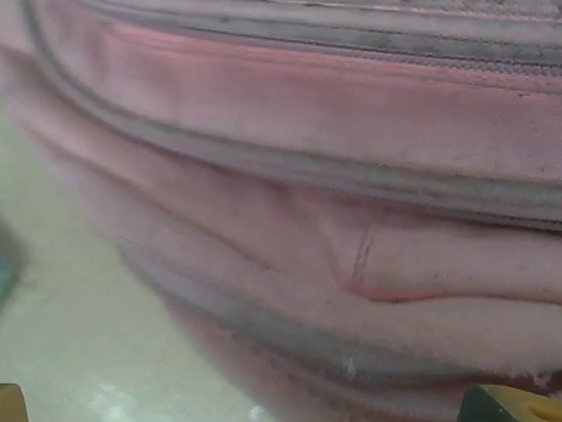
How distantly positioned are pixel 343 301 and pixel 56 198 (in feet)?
0.40

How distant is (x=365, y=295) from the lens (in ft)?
0.55

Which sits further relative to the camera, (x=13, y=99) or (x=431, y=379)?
(x=13, y=99)

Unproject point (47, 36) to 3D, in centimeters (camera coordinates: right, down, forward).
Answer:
(-9.2, -6.9, 21.4)

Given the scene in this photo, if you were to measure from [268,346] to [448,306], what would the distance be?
0.182ft

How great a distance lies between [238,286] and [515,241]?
0.271ft

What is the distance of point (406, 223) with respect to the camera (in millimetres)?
170

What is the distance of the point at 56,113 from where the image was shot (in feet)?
0.69

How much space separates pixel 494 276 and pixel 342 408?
2.27 inches

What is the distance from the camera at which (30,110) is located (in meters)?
0.21

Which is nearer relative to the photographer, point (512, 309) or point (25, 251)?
point (512, 309)

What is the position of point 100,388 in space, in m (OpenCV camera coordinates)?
(-0.066, 0.065, 0.200)

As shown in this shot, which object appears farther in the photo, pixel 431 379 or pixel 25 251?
pixel 25 251

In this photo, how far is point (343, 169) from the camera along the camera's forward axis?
17.2 cm

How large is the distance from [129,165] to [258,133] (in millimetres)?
52

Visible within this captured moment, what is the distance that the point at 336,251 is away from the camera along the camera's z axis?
0.570 ft

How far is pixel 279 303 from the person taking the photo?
0.564 feet

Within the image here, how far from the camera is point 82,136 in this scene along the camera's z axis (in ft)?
0.67

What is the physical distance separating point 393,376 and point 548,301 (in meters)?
0.05

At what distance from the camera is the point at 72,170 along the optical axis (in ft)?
0.68

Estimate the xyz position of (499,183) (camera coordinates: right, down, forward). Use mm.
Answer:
(60, -7, 157)
